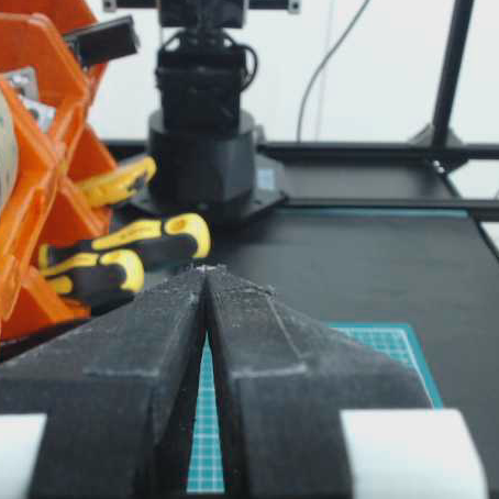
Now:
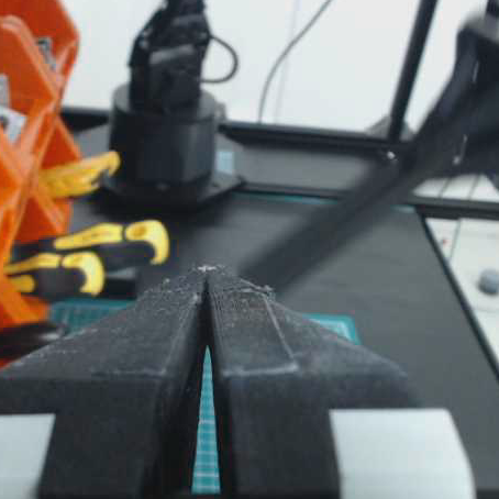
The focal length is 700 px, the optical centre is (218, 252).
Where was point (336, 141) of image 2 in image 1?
[379, 154]
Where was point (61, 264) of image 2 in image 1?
[98, 262]
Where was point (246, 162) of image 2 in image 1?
[288, 179]
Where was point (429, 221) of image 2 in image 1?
[484, 225]
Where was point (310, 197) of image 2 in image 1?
[356, 208]
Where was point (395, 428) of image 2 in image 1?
on the gripper
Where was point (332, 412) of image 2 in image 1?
on the gripper
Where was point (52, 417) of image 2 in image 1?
on the gripper
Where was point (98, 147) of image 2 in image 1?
hidden
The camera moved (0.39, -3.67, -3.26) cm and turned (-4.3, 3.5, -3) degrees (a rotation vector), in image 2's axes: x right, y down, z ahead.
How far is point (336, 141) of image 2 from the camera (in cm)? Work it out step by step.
Same point in image 1: (379, 154)
Lens distortion: small
Without the rotation = (379, 154) rotated by (4.3, -3.5, 3) degrees = (343, 109)
Parallax in y = 109 − 141 = -32 px
Pixels from centre = 109 − 252 = -143 px
Depth = (focal length × move down − pixels from centre × move ahead) ÷ parallax = (700 × (-3.67) − (-143) × (-3.26)) ÷ (-32) = (-2569 − 466.18) ÷ (-32) = -3035.18 ÷ (-32) = 94.8 cm
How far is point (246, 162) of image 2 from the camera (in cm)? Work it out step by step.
Same point in image 1: (288, 179)
Lens distortion: small
Without the rotation = (288, 179) rotated by (4.3, -3.5, 3) degrees = (251, 129)
Parallax in y = 129 − 162 = -33 px
Pixels from centre = 129 − 252 = -123 px
Depth = (focal length × move down − pixels from centre × move ahead) ÷ parallax = (700 × (-3.67) − (-123) × (-3.26)) ÷ (-33) = (-2569 − 400.98) ÷ (-33) = -2969.98 ÷ (-33) = 90.0 cm
